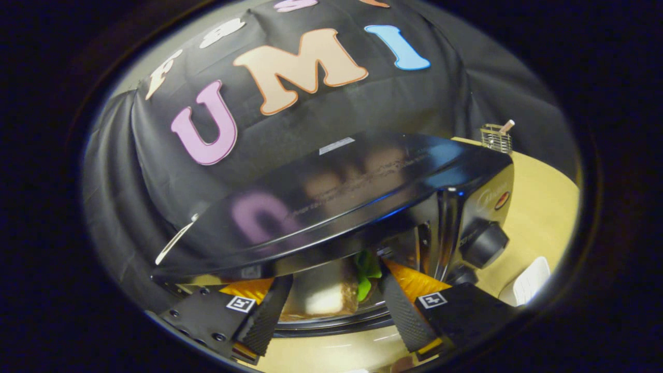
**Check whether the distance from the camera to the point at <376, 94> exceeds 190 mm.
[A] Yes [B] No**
A

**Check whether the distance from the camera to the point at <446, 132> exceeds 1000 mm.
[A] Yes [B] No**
B

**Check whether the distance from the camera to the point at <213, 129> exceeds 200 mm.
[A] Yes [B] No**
A

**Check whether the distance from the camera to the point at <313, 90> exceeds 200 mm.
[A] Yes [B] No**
A

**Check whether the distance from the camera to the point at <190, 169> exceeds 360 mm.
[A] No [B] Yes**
B

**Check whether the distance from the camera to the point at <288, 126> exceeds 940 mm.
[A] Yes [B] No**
B

